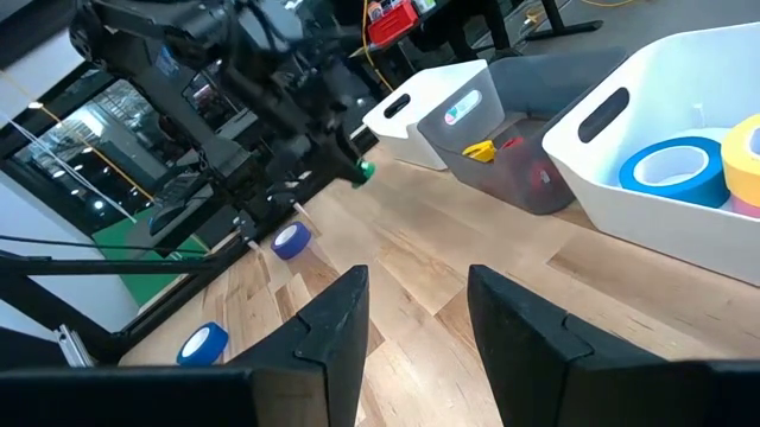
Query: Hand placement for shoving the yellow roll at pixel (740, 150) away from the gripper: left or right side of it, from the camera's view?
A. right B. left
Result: B
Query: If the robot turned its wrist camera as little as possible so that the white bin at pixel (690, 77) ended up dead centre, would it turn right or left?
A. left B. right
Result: B
